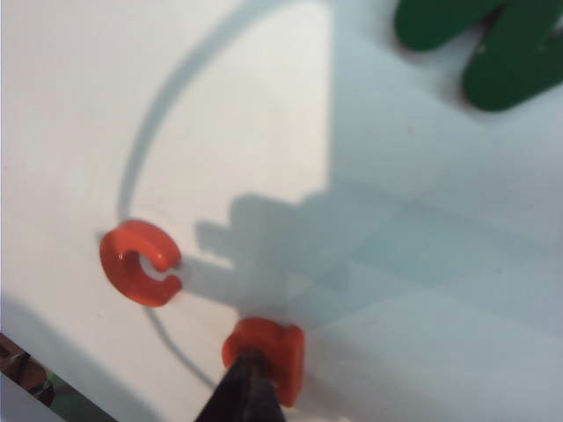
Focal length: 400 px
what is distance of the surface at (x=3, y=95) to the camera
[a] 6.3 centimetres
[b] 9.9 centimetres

b

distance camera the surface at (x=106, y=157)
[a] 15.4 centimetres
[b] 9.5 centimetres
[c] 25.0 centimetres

b

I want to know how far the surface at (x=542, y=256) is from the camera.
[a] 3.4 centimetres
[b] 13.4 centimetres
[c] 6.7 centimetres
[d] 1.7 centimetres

c

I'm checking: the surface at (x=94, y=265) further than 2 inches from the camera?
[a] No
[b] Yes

b

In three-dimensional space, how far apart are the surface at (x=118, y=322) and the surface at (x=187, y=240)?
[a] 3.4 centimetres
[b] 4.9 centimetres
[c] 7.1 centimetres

b

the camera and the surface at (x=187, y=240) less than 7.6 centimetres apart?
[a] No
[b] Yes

a

